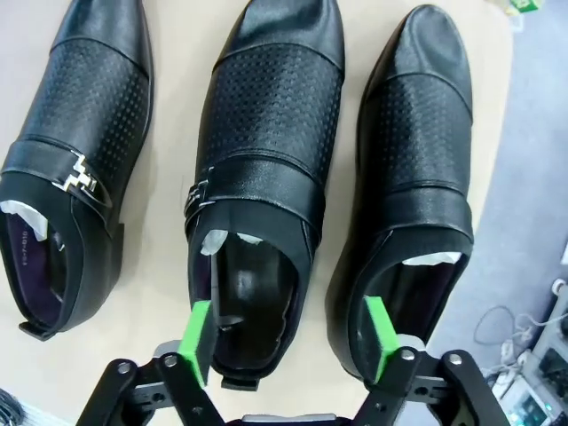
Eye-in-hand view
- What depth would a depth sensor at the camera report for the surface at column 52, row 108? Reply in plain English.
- Somewhere near 6.1 in.
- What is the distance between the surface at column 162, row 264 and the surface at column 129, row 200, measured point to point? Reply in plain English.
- Estimated: 2.4 in.
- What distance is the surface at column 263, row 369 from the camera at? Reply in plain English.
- Approximately 7.4 in.
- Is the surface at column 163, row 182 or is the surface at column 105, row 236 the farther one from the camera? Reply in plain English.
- The surface at column 163, row 182 is the more distant one.
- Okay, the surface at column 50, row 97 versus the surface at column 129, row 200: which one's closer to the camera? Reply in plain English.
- The surface at column 50, row 97, by the look of it.
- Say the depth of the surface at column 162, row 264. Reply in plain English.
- It's 10.2 in away.
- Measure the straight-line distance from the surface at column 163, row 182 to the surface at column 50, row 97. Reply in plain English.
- It comes to 4.4 in.
